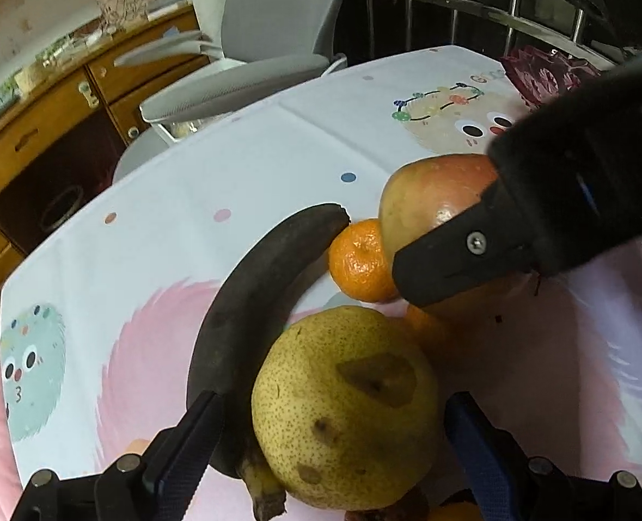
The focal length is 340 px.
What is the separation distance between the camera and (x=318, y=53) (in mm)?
449

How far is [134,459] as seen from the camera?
6.6cm

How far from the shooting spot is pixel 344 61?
1.624 feet

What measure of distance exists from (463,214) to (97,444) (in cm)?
20.7

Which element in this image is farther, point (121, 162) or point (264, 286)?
point (121, 162)

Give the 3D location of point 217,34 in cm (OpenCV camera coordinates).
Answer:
(-26.4, -59.4, 69.1)

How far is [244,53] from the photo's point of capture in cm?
64.3

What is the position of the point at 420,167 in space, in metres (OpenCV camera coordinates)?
(0.033, -0.032, 0.108)

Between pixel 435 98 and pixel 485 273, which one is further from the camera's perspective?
pixel 435 98

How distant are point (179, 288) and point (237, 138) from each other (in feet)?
0.505

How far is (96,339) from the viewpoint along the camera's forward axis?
17.8 centimetres

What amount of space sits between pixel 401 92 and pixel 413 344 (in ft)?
0.932

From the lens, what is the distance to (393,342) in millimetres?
106

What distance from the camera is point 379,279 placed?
149 mm

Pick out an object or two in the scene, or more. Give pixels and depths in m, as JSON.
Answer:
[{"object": "pear", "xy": [345, 407], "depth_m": 0.085}, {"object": "chair", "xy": [245, 65], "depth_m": 0.349}]

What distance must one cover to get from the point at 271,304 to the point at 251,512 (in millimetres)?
99

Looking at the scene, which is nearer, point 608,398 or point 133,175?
point 608,398

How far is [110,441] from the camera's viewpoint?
0.139 meters
